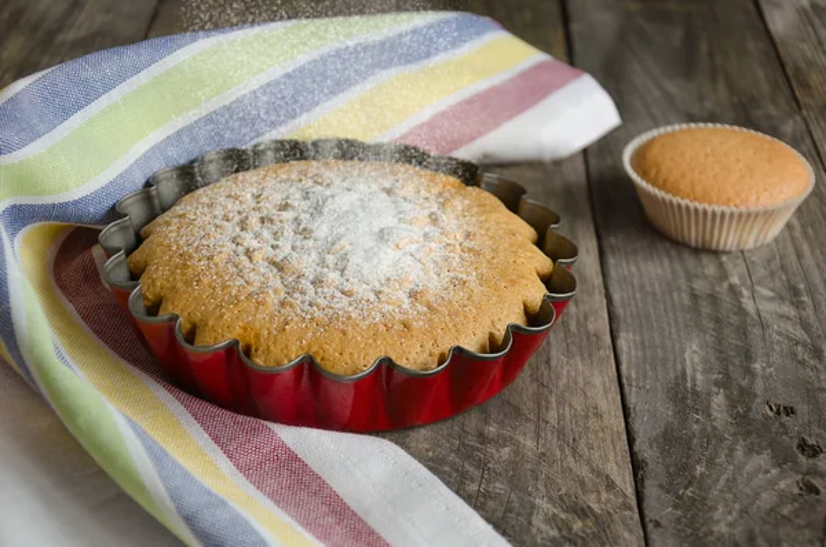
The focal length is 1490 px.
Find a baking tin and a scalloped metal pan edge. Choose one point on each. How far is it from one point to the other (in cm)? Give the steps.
Baking tin: pixel (302, 375), depth ≈ 45.9 cm
Scalloped metal pan edge: pixel (354, 156), depth ≈ 57.5 cm
Offset in the image plane ≈ 7.7 cm
Depth offset = 57.5 - 45.9 = 11.6 cm
Straight-line distance = √(offset in the image plane² + depth offset²) = √(7.7² + 11.6²) = 13.9 cm
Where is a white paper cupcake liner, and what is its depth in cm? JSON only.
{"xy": [708, 215], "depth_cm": 56.3}
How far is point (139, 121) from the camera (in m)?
0.553
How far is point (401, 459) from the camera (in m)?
0.466
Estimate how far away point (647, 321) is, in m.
0.541
